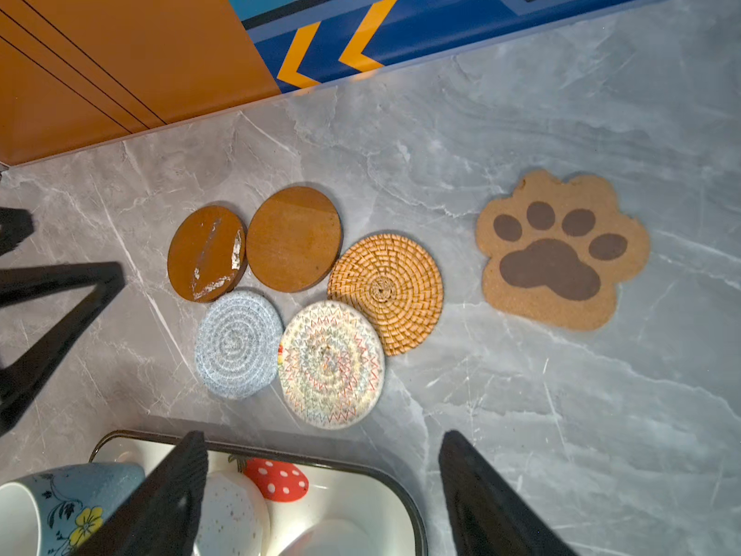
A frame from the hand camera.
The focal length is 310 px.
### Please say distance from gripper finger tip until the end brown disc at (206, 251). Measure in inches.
Approx. 12.2 inches.

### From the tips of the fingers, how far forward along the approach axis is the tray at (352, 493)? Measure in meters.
Approx. 0.091 meters.

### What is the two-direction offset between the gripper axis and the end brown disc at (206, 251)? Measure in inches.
5.4 inches to the left, then 2.3 inches down.

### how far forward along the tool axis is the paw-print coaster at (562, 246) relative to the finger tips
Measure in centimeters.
Approx. 16.8 centimeters.

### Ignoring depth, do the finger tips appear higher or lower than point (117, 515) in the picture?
Higher.

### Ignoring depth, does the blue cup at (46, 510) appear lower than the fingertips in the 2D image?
Yes.

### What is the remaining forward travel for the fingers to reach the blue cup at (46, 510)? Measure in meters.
Approx. 0.075 meters.

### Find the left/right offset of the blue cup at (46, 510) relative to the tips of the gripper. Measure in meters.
0.211 meters to the left.

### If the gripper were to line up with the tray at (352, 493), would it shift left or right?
Right.

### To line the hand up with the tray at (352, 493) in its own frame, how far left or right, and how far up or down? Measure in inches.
0.9 inches to the right, then 7.3 inches down.

